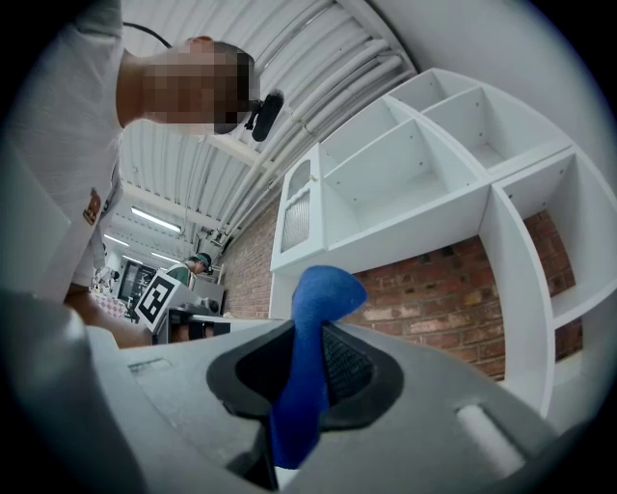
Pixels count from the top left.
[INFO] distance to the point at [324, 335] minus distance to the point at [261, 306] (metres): -1.12
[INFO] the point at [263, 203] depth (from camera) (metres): 1.99
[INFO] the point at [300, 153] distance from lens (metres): 1.34
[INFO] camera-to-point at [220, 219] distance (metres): 2.90
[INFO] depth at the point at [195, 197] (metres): 2.22
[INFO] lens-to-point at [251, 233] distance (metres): 2.16
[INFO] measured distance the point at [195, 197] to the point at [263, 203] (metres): 1.52
